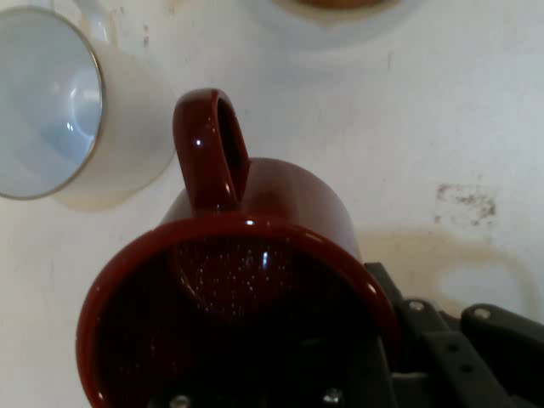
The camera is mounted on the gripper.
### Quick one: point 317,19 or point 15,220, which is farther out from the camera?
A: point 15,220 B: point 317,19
A

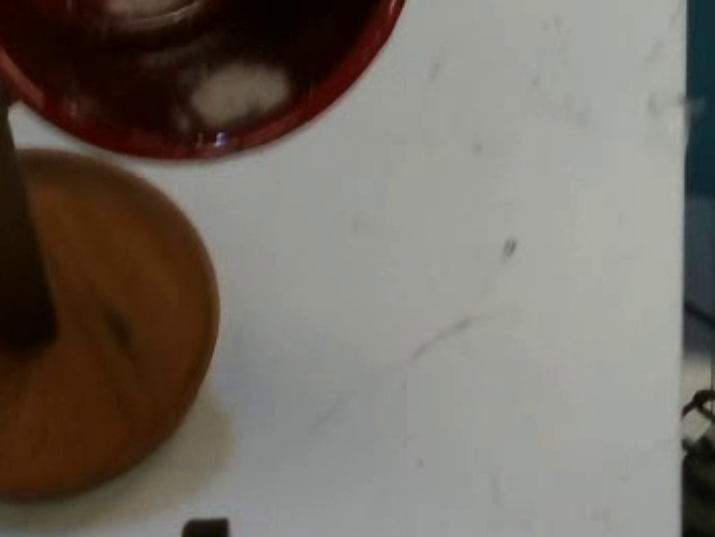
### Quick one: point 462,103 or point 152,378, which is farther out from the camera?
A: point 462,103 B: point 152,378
A

